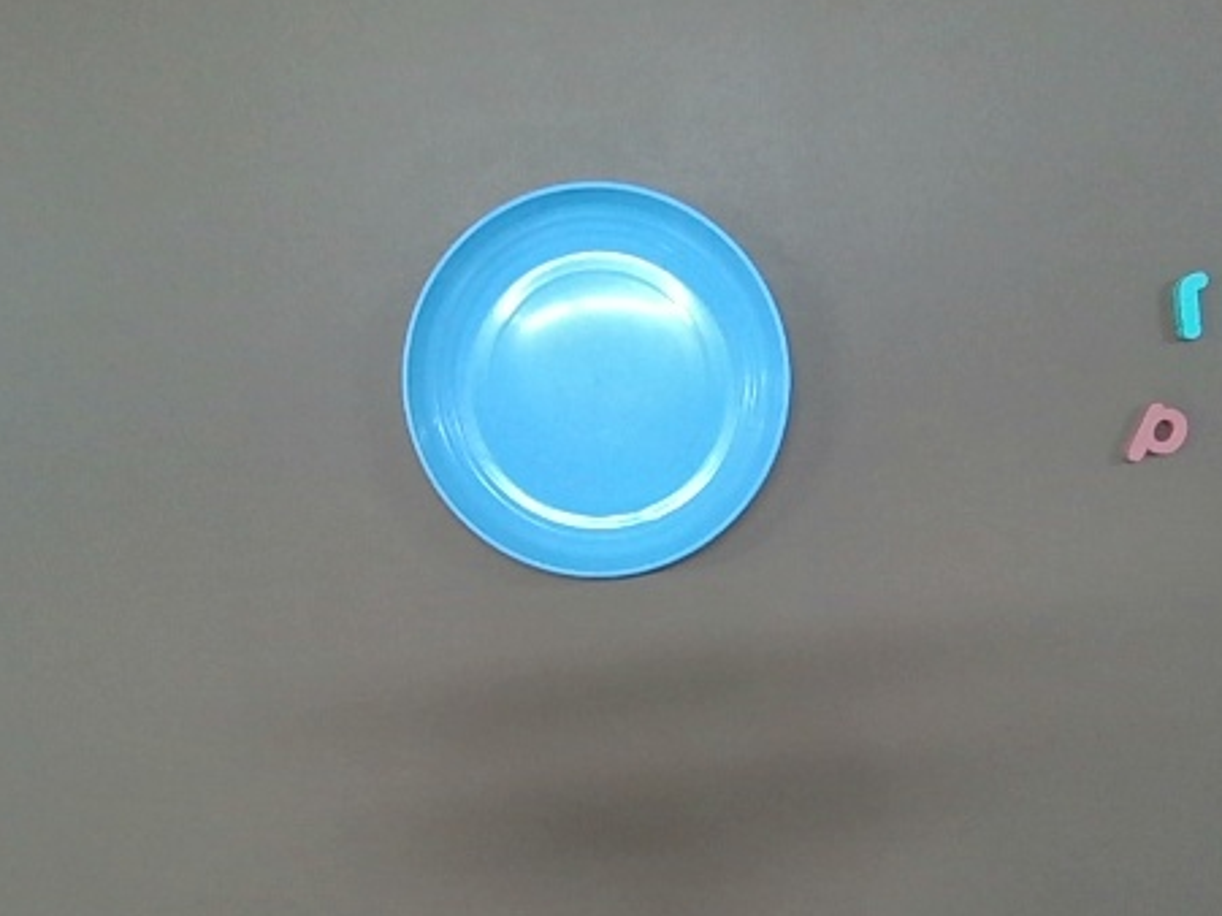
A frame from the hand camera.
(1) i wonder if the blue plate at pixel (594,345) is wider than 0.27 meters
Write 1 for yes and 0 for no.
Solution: 0
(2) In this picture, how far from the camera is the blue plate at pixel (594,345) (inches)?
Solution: Around 21.6 inches
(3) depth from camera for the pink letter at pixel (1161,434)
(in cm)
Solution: Around 55.9 centimeters
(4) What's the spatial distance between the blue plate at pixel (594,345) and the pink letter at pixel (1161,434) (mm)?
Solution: Around 306 millimeters
